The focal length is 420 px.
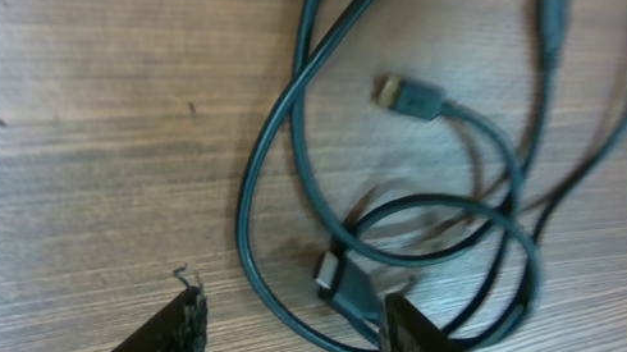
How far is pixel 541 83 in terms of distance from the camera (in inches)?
8.32

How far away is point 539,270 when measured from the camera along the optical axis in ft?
0.829

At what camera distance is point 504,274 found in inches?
9.63

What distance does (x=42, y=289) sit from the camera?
0.146m

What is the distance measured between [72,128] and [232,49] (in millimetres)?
60

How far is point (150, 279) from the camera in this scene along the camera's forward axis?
0.528 ft

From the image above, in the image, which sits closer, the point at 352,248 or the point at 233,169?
the point at 233,169

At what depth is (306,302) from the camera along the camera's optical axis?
194mm

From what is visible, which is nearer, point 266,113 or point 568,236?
point 266,113

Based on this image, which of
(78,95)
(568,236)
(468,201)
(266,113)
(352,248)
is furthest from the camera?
(568,236)

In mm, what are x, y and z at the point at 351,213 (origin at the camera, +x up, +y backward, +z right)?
(-17, -189, 17)

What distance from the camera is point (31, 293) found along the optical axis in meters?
0.145

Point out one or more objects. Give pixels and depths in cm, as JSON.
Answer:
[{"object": "plug", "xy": [408, 95], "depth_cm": 17.5}]

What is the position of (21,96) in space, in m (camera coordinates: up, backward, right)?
(0.025, -0.126, -0.092)

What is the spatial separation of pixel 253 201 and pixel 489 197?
128mm

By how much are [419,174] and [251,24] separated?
0.338 ft

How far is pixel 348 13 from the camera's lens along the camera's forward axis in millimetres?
158

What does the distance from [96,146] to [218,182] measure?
0.146 ft
